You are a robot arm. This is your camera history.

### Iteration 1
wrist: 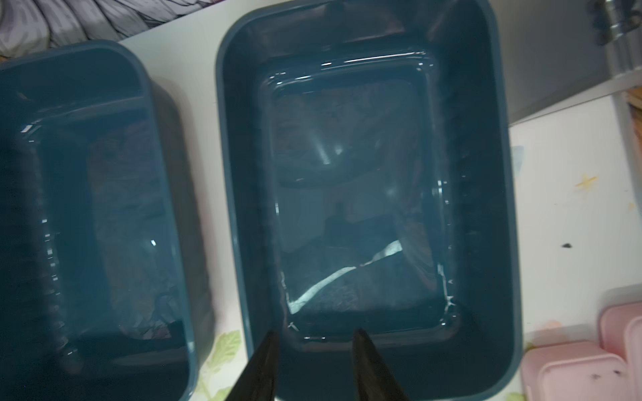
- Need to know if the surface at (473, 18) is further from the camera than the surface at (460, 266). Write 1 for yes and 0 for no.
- 0
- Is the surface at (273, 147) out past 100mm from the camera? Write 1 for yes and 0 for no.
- 1
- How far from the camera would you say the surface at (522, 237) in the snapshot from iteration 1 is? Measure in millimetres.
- Around 261mm
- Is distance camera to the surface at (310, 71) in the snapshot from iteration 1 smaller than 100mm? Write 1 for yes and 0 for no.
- 0

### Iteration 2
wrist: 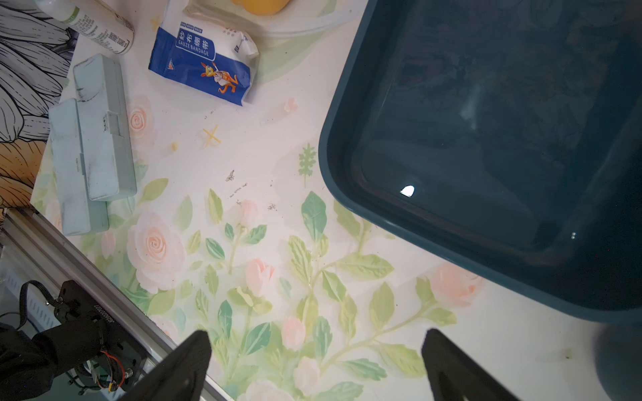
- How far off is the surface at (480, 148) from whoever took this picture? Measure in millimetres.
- Around 215mm
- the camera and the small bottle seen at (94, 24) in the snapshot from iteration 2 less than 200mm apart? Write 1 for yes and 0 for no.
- 0
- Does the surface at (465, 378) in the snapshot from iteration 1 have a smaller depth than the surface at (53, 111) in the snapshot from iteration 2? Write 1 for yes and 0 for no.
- 1

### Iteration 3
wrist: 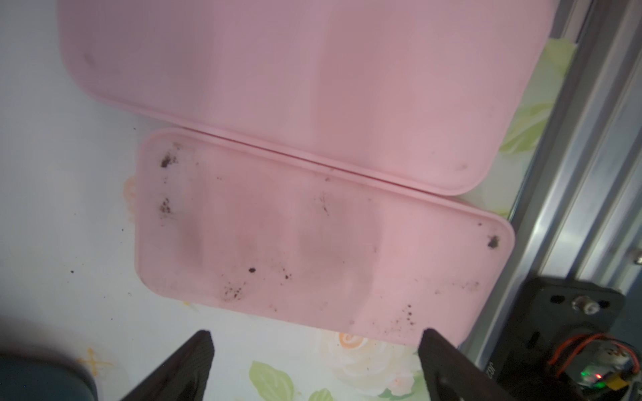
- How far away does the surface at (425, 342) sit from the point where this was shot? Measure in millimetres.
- Around 89mm
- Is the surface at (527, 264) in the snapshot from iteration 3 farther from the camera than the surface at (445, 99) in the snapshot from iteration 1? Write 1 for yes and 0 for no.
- 0

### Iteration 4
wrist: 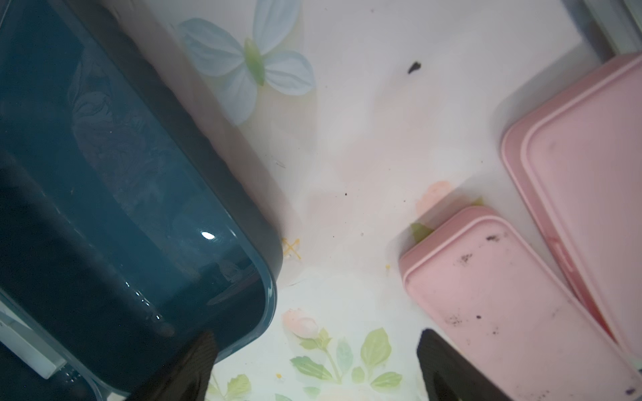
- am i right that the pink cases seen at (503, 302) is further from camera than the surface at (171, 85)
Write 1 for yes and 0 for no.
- 0
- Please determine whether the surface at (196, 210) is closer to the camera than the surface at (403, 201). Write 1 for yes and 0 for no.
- 0
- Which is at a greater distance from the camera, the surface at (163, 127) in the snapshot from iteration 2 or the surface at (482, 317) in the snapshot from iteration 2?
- The surface at (163, 127) in the snapshot from iteration 2
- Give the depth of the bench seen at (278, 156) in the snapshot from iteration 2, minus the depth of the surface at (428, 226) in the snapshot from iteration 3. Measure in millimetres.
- 159mm
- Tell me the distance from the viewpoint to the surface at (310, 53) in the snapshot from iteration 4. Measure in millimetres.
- Around 174mm
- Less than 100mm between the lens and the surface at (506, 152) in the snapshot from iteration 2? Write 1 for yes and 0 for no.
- 0
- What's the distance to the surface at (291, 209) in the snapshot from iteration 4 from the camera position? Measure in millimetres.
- Around 217mm
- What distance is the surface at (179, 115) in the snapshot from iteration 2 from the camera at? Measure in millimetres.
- Around 317mm
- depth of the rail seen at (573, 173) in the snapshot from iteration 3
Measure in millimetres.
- Around 137mm
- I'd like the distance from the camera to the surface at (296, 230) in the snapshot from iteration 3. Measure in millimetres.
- Around 116mm
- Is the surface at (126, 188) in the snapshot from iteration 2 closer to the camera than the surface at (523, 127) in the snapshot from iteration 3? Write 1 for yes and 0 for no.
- 0
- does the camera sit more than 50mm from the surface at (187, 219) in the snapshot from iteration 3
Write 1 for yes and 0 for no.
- 1
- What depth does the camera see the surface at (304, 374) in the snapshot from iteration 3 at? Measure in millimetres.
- Around 184mm
